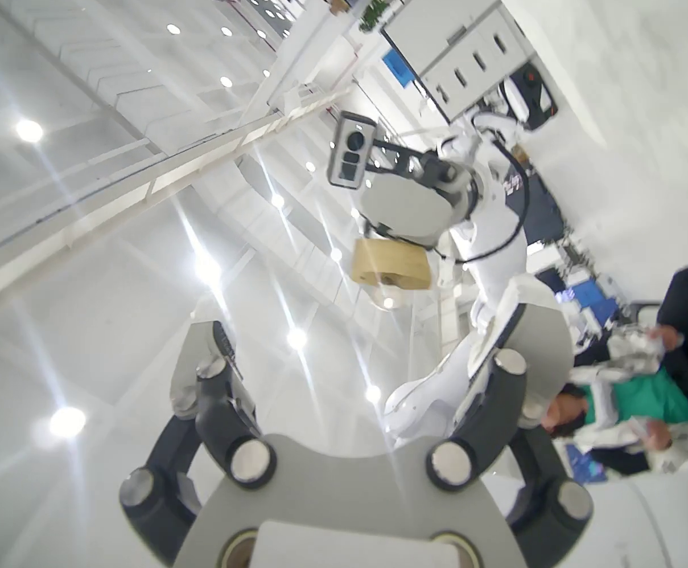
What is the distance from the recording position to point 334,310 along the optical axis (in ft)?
14.85

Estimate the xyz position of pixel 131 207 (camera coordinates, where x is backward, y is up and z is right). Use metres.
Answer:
(-3.072, 0.892, -2.481)

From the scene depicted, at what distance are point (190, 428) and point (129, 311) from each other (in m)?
3.62

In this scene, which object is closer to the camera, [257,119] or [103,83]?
[103,83]

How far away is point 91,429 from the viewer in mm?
2366

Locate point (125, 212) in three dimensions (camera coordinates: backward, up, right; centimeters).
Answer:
(-300.7, 81.5, -249.8)

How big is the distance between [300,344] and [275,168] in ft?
10.32

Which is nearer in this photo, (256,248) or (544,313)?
(544,313)

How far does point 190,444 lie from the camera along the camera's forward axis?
0.08 metres

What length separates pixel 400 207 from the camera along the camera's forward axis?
17.4cm

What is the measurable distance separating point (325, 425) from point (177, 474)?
4231mm

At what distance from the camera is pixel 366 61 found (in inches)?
201.16

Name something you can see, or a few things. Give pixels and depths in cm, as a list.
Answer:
- padlock [393, 264]: 15.4 cm

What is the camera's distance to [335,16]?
3962 millimetres

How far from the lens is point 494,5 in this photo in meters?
1.17

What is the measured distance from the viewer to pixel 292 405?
369.7 centimetres

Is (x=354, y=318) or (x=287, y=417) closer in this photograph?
(x=287, y=417)

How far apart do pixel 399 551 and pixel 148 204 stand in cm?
412.7
